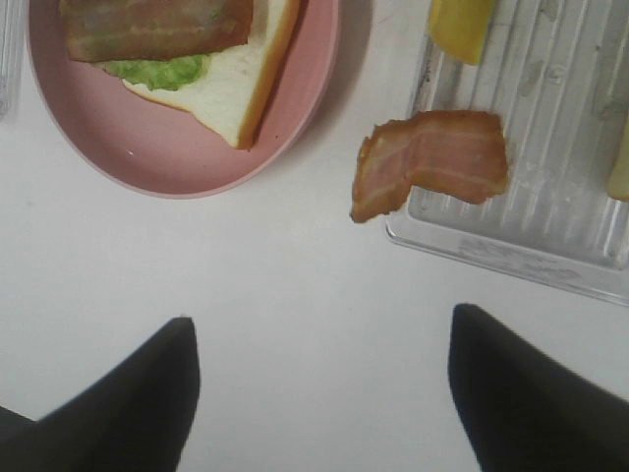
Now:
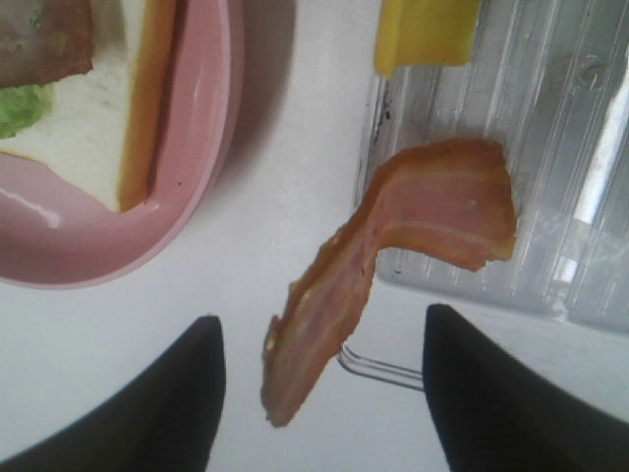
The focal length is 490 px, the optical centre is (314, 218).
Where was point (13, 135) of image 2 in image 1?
[176, 89]
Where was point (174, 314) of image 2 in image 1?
[251, 243]
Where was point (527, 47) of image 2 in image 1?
[515, 57]
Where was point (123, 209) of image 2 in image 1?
[238, 147]
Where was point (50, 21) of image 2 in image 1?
[226, 14]
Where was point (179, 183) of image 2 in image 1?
[276, 136]
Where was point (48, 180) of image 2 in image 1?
[180, 134]
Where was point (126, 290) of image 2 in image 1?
[217, 223]
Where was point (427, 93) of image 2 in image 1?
[451, 83]
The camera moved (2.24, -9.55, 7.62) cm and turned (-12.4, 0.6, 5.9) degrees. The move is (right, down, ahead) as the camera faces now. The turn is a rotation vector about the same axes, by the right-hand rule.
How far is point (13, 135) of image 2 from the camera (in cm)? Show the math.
Match in image 1: (176, 89)
Lens distortion: small
Without the rotation = (176, 89) rotated by (12.4, -0.6, -5.9) degrees = (139, -17)
Shift in y = -17 - 135 = -152 px
Pixels from centre = -17 - 218 = -235 px
Depth = (focal length * move down - pixels from centre * move ahead) / shift = (490 * (-9.55) - (-235) * 7.62) / (-152) = (-4679.5 - (-1790.7)) / (-152) = -2888.8 / (-152) = 19.0 cm
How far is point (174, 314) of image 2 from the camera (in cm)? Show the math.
Match in image 1: (251, 243)
Lens distortion: small
Without the rotation = (251, 243) rotated by (12.4, -0.6, -5.9) degrees = (242, 143)
Shift in y = 143 - 314 = -171 px
Pixels from centre = 143 - 218 = -75 px
Depth = (focal length * move down - pixels from centre * move ahead) / shift = (490 * (-9.55) - (-75) * 7.62) / (-171) = (-4679.5 - (-571.5)) / (-171) = -4108 / (-171) = 24.0 cm
